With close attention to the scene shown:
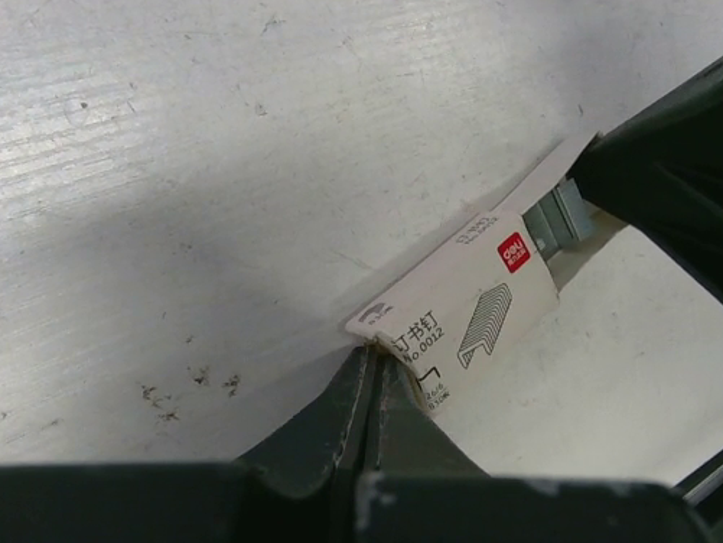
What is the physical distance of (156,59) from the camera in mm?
127

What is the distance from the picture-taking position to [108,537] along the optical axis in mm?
32

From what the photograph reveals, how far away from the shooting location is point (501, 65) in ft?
0.528

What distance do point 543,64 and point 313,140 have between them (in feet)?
0.248

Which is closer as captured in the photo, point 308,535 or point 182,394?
point 308,535

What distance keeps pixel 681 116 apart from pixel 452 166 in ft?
0.193

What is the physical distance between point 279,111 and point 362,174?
0.084 ft

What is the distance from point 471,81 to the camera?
0.158 meters

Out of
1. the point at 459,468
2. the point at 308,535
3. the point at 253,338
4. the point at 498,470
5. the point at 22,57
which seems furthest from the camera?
the point at 498,470

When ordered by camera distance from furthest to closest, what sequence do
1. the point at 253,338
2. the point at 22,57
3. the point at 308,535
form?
the point at 253,338
the point at 22,57
the point at 308,535

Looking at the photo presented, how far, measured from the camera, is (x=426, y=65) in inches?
5.98

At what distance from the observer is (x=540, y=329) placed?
17.5cm

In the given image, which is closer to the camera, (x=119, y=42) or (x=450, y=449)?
(x=450, y=449)

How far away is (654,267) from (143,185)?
16.5 centimetres

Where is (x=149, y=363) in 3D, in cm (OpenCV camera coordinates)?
(-4.8, 2.1, 13.1)

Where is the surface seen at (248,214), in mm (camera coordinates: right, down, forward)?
(-26, -13, 137)

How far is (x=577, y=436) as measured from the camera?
0.611 feet

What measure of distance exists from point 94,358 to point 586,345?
0.145 m

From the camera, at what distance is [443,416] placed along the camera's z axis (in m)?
0.163

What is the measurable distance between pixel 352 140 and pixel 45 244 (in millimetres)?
73

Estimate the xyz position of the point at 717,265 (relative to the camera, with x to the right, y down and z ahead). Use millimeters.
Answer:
(88, -2, 134)

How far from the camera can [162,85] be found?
128mm
